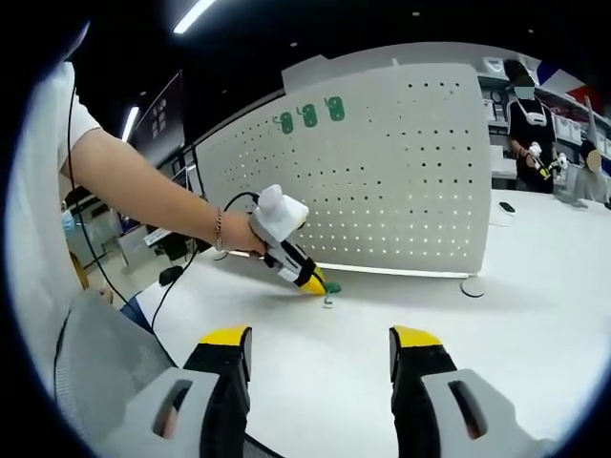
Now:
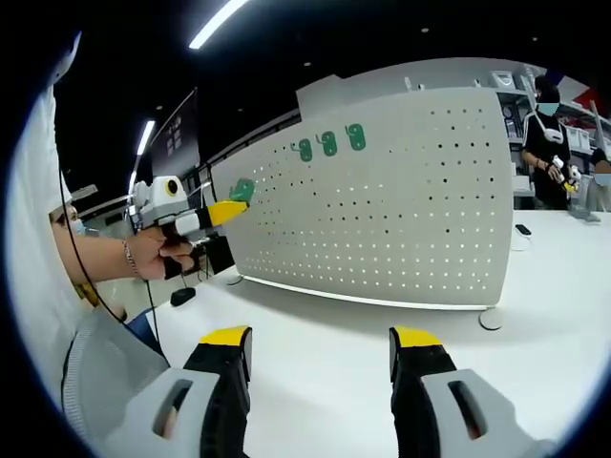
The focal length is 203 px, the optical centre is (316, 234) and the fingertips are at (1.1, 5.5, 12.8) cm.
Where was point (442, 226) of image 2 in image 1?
[421, 194]
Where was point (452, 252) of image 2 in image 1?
[431, 219]
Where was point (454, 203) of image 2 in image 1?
[432, 171]
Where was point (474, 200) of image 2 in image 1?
[451, 168]
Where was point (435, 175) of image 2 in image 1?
[413, 143]
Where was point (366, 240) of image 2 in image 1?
[346, 208]
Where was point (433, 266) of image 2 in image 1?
[413, 232]
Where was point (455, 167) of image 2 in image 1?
[433, 136]
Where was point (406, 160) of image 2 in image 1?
[384, 130]
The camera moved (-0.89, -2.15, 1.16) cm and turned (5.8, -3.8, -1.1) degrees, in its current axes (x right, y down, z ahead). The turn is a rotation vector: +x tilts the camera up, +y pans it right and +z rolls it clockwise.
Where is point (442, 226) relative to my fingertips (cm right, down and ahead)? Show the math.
Same point in image 1: (421, 194)
Lens distortion: too large to triangulate
Depth by eye ≈ 27.1 cm
Right of the camera ≈ 19.5 cm
Down from the camera ≈ -1.2 cm
Offset = (right, down, depth) - fingertips = (19.5, -1.2, 27.1) - (1.1, 5.5, 12.8) = (18.4, -6.7, 14.3) cm
Between the fingers? no
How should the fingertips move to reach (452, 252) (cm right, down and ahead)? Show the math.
Same point in image 1: (431, 219)
Lens distortion: too large to triangulate
Depth by eye ≈ 27.3 cm
Right of the camera ≈ 21.8 cm
Down from the camera ≈ 2.9 cm
Offset = (right, down, depth) - fingertips = (21.8, 2.9, 27.3) - (1.1, 5.5, 12.8) = (20.7, -2.6, 14.5) cm
Between the fingers? no
